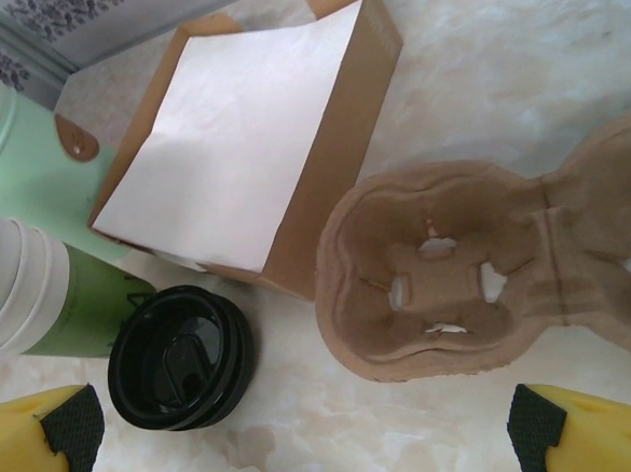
Of the surface at (461, 149) and the surface at (431, 331), the one sitting further away is the surface at (461, 149).
Comparing how far the surface at (127, 330) and the surface at (419, 449) are from the camera, the nearer is the surface at (419, 449).
Depth-wise, of the surface at (37, 211) and the brown two-hole carrier at (466, 328), the nearer is the brown two-hole carrier at (466, 328).
The surface at (197, 143) is at a depth of thirty-four centimetres.
The surface at (320, 317) lies at roughly twenty-one centimetres from the camera.
The distance from the brown two-hole carrier at (466, 328) to the surface at (127, 330) is twenty-one centimetres.
The straight-line distance between the surface at (419, 449) and the surface at (431, 331) is six centimetres.
